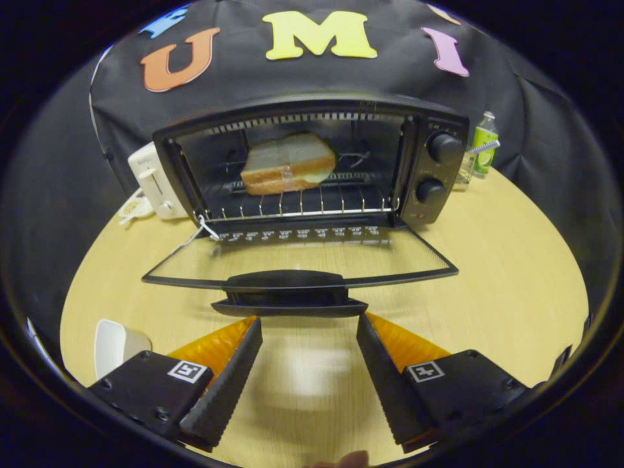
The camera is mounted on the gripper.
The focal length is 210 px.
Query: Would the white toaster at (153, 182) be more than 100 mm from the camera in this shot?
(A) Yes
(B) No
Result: (A) Yes
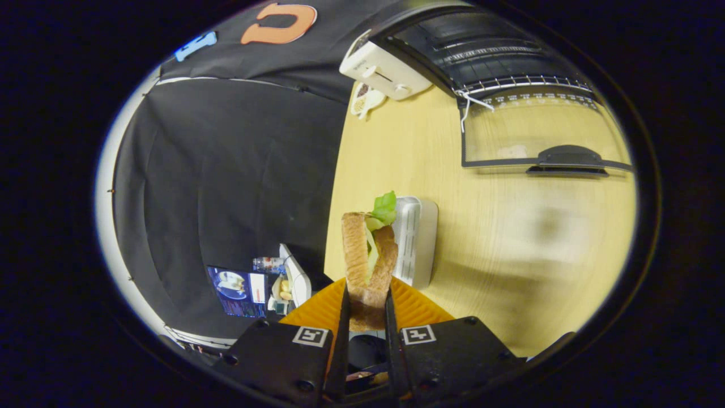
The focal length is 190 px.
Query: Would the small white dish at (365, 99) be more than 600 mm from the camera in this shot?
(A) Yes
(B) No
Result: (B) No
